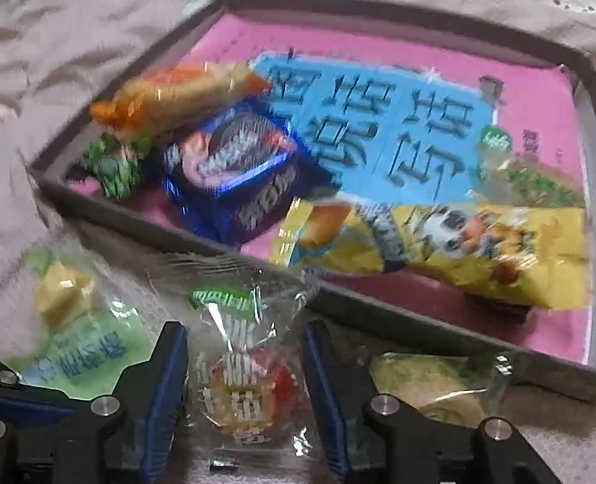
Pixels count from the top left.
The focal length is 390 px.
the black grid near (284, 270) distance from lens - Not in the image.
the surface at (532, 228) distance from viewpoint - 10.5 cm.
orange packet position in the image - (176, 95)
